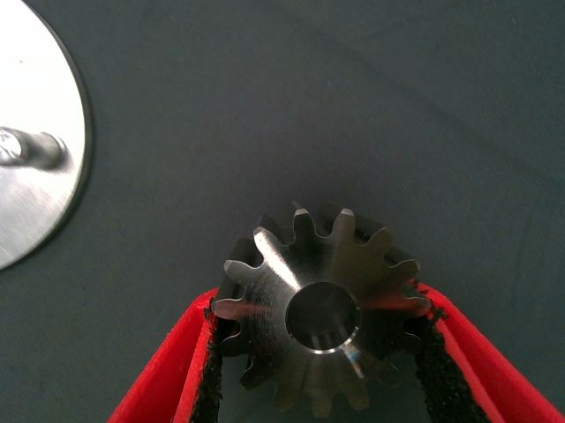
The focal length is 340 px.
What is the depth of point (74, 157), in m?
0.14
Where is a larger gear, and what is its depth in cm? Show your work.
Pixel: (323, 313)
Opposite edges: (236, 260), (390, 353)
Span in pixels = sqrt((390 - 236)^2 + (353 - 260)^2) = 180 px
Physical span: about 4.1 cm
Distance from the camera = focal length * physical span / span in pixels = 340 * 4.1 / 180 = 7.7 cm
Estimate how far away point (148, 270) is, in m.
0.15
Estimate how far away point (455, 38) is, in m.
0.15
